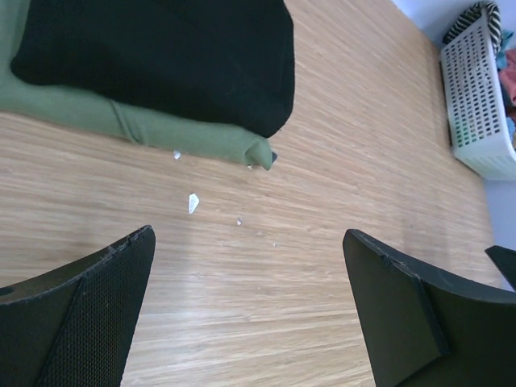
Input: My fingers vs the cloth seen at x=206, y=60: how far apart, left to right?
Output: 3.1 cm left
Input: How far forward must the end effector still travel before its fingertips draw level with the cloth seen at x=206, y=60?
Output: 12.5 cm
